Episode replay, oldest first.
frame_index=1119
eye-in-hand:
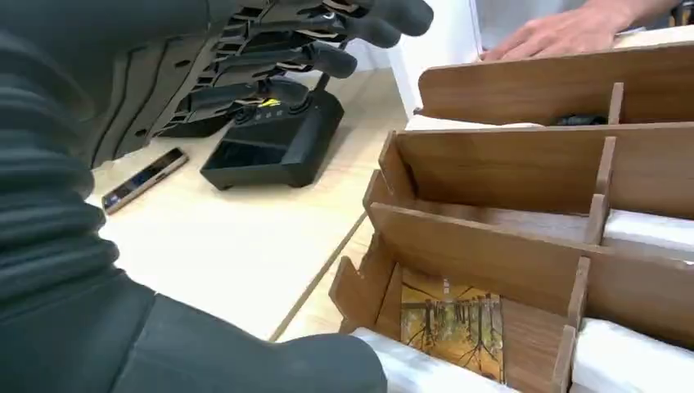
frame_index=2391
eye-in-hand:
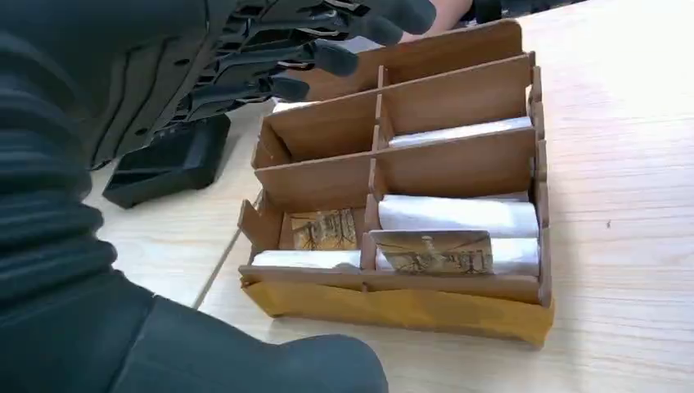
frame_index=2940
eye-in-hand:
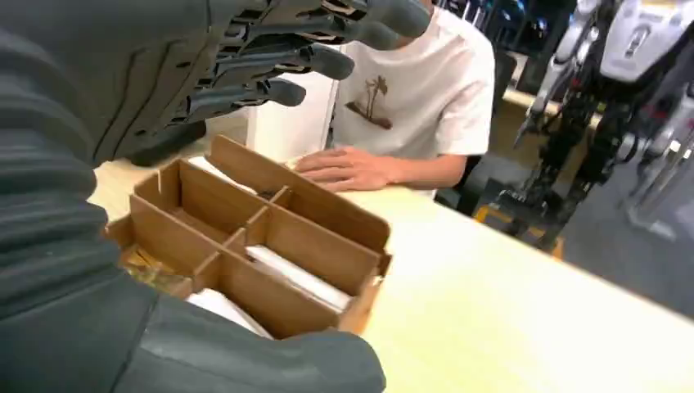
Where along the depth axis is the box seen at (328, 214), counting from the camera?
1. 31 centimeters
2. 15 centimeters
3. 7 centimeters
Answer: 1. 31 centimeters
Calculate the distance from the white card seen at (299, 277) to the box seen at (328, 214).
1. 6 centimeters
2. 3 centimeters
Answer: 1. 6 centimeters
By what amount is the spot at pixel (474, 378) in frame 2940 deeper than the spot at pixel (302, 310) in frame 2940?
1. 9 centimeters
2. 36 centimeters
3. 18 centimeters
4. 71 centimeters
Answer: 1. 9 centimeters
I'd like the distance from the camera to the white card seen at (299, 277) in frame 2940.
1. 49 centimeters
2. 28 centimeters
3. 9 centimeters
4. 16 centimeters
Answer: 2. 28 centimeters
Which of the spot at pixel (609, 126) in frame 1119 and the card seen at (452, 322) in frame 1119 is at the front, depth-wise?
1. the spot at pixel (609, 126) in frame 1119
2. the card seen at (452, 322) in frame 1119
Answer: 1. the spot at pixel (609, 126) in frame 1119
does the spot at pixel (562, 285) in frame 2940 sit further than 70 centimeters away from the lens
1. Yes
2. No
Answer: 2. No
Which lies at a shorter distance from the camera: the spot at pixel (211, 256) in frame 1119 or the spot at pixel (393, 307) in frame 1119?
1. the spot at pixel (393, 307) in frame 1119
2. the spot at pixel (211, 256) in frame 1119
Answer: 1. the spot at pixel (393, 307) in frame 1119
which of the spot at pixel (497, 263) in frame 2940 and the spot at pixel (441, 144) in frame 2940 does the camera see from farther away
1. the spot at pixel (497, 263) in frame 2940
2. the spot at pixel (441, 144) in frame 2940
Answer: 2. the spot at pixel (441, 144) in frame 2940
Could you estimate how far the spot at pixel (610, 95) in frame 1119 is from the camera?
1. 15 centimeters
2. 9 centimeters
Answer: 1. 15 centimeters
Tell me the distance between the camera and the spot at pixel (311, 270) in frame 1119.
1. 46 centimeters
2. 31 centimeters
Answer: 2. 31 centimeters
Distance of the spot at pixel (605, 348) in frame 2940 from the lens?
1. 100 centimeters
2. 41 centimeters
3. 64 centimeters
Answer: 2. 41 centimeters
